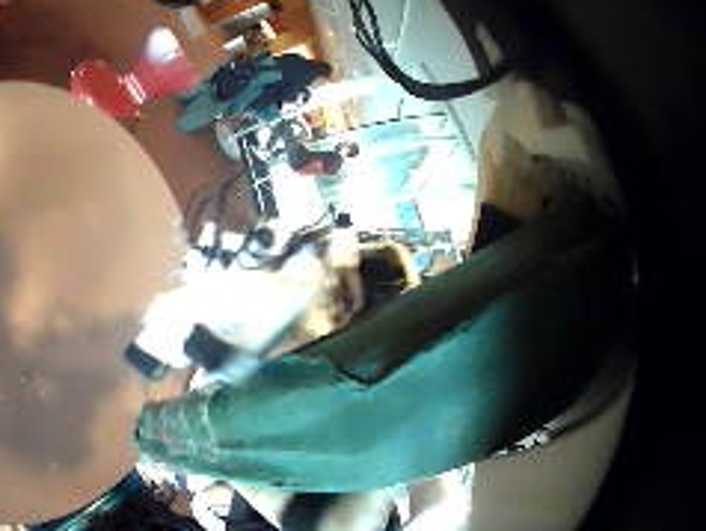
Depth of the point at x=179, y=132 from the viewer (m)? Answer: Approximately 1.581 m.
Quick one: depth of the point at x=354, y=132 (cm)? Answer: 365.8 cm, roughly.
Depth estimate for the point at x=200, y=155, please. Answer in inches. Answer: Looks like 73.7 in.
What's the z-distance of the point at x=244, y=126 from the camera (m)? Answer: The depth is 2.631 m.
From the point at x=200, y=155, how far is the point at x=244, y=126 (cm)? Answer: About 107.9 cm apart.
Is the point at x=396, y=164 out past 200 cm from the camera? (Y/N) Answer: Y
